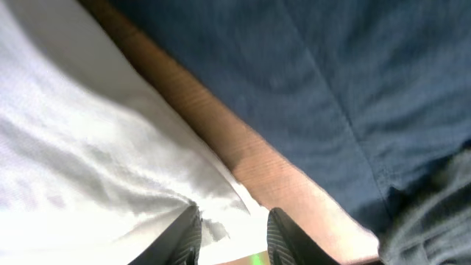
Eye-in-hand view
If this photo were printed and then turned round through a full circle, which side would the navy cloth garment located at (341, 73) be on, left or right?
Answer:
right
If a spotlight crossed the photo starting at the left edge, would it light the navy cloth garment located at (341, 73) after or before lighting the centre?
Answer:
after
Panning which way, left or right, would be a mistake if you want the white cloth located at (108, 165) centred in the shot?
Answer:
right
